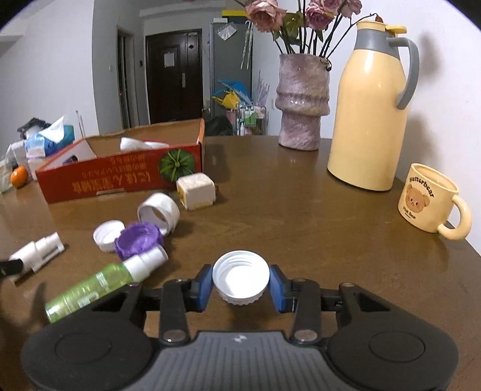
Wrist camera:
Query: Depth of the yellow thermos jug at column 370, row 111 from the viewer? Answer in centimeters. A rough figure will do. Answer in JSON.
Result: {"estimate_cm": 29}
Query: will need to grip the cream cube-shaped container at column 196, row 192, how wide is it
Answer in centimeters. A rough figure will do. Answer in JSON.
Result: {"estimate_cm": 5}
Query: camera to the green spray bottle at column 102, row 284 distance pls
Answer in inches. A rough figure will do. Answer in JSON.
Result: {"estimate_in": 6}
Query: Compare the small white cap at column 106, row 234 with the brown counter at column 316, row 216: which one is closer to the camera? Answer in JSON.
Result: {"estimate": "small white cap"}
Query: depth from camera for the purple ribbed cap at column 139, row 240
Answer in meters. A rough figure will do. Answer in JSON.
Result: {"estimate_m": 0.23}
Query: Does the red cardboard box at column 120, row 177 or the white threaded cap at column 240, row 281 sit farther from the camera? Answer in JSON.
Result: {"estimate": "red cardboard box"}
